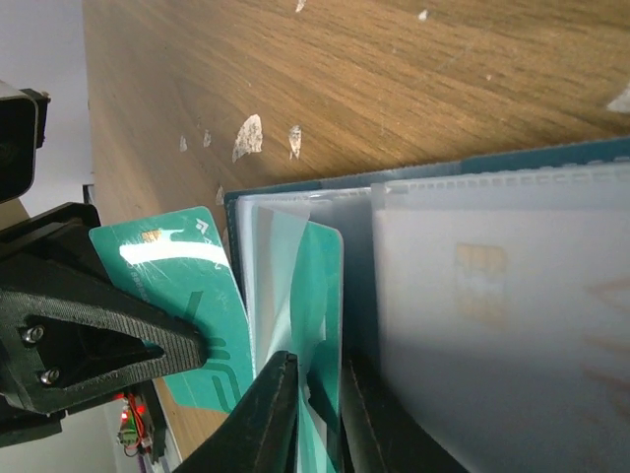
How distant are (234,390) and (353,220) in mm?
94

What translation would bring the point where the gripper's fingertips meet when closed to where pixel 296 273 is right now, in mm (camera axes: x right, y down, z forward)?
(-5, -24, 1)

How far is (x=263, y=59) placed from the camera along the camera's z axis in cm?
12.4

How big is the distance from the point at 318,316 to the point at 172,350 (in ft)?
0.260

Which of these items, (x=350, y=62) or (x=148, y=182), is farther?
(x=148, y=182)

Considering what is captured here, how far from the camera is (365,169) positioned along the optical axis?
0.093m

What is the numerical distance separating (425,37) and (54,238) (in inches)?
6.15

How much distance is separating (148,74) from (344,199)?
0.201m

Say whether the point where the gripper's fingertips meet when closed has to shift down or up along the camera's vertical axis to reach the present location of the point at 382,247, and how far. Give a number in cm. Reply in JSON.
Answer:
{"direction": "up", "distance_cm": 3.1}

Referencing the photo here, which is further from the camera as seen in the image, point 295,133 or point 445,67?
point 295,133

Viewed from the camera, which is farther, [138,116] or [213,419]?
[138,116]

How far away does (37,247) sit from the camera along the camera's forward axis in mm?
152

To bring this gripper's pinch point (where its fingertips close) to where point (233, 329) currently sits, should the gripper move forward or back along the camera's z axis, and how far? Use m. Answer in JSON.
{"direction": "forward", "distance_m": 0.042}

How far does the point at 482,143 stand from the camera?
0.068m

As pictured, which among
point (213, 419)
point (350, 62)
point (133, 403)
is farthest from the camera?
point (133, 403)

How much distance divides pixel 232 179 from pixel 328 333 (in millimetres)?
89

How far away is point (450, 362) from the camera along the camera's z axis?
72 mm

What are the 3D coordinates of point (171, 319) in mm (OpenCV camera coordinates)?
(-54, 30, 142)

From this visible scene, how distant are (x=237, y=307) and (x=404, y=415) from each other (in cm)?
8.3

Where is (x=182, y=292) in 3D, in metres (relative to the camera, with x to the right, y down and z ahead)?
(-0.048, 0.019, 0.139)

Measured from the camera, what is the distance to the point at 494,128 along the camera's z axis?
0.066m

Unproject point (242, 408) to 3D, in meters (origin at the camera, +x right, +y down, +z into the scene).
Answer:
(-0.013, 0.029, 0.065)

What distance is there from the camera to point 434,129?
0.247ft

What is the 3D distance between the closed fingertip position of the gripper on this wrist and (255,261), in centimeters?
4.3

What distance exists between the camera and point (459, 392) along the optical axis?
0.236 feet

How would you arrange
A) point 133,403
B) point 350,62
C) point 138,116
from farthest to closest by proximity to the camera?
1. point 133,403
2. point 138,116
3. point 350,62

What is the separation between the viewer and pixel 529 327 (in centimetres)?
6.1
